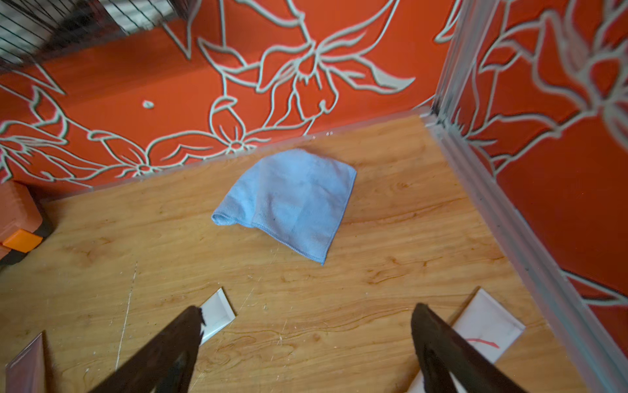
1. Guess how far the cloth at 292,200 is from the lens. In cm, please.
36.7
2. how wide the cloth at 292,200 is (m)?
0.206
